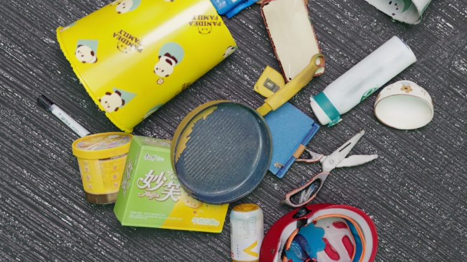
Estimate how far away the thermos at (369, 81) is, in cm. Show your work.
Edge pixels: (316, 116), (409, 47)
Physical size across the line of sight ~ 22.9 cm
Size in pixels = sqrt((409 - 316)**2 + (116 - 47)**2) = 116 px
Focal length ~ 590 px
Depth = focal length * physical size / size in pixels = 590 * 22.9 / 116 = 116.5 cm
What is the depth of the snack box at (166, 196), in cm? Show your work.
Edge pixels: (114, 206), (228, 205)
Physical size across the line of sight ~ 22.0 cm
Size in pixels = sqrt((228 - 114)**2 + (206 - 205)**2) = 114 px
Depth = focal length * physical size / size in pixels = 590 * 22.0 / 114 = 113.9 cm
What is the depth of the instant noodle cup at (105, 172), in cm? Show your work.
Edge pixels: (103, 132), (102, 204)
Physical size across the line of sight ~ 14.1 cm
Size in pixels = sqrt((103 - 102)**2 + (204 - 132)**2) = 72 px
Depth = focal length * physical size / size in pixels = 590 * 14.1 / 72 = 115.5 cm
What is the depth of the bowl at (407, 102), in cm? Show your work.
Edge pixels: (373, 105), (433, 105)
Physical size across the line of sight ~ 11.7 cm
Size in pixels = 433 - 373 = 60 px
Depth = focal length * physical size / size in pixels = 590 * 11.7 / 60 = 115.0 cm
